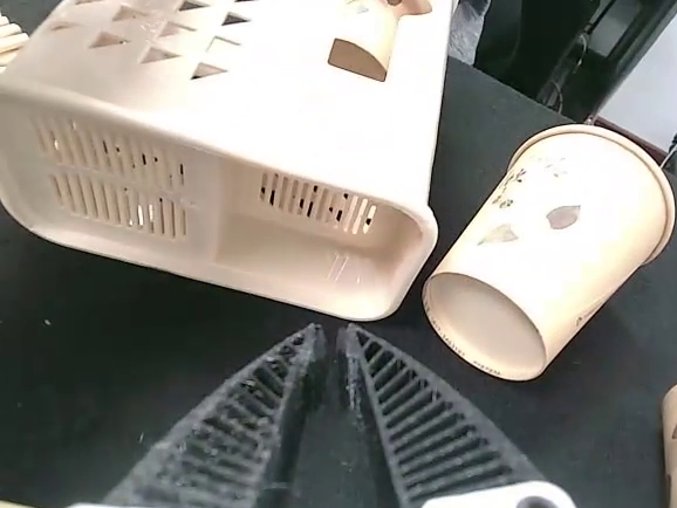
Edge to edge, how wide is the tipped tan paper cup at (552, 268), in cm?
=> 6
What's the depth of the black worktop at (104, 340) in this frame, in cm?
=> 19
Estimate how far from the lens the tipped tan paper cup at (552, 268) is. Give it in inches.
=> 7
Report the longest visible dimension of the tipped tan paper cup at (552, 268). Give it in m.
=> 0.11
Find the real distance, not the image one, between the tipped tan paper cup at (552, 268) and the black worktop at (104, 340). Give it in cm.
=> 16
